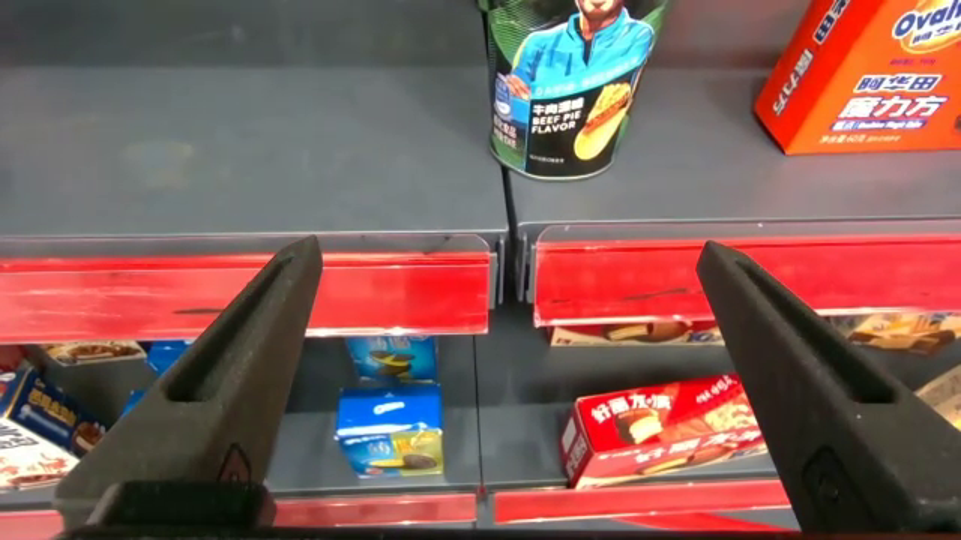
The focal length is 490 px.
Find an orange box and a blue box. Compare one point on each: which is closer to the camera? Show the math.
Orange box: at (862, 89), depth: about 21.8 cm
Blue box: at (388, 437), depth: about 43.8 cm
Depths: 21.8 < 43.8
Closer to the camera: orange box
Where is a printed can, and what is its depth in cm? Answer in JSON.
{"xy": [568, 45], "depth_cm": 18.3}
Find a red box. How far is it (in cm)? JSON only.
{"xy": [641, 432], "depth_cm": 45.3}
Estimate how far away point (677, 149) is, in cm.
24.6
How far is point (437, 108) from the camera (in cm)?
26.7
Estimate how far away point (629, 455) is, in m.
0.457
